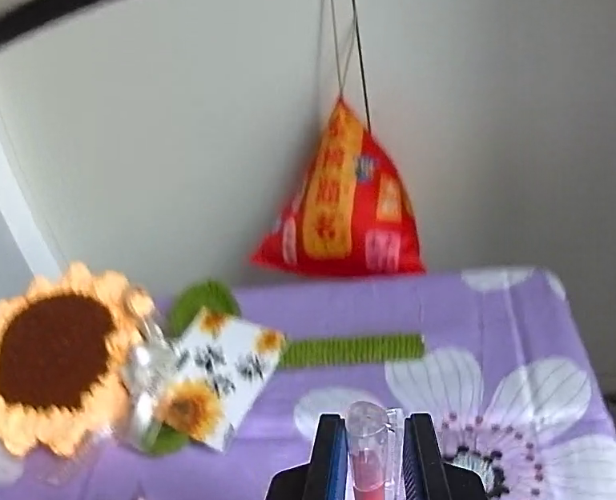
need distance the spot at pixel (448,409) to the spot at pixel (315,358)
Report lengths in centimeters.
The real-world distance between the spot at pixel (448,409) and the spot at pixel (315,358) is approximately 11.2 cm.

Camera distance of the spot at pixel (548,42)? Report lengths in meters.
From where the picture was taken, the spot at pixel (548,42) is about 0.499 m away.

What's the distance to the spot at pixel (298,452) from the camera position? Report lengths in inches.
The spot at pixel (298,452) appears at a camera distance of 13.0 in.

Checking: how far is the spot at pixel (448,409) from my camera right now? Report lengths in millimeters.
The spot at pixel (448,409) is at a depth of 331 mm.

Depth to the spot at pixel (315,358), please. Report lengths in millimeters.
The spot at pixel (315,358) appears at a camera distance of 384 mm.

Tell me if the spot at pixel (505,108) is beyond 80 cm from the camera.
Nope

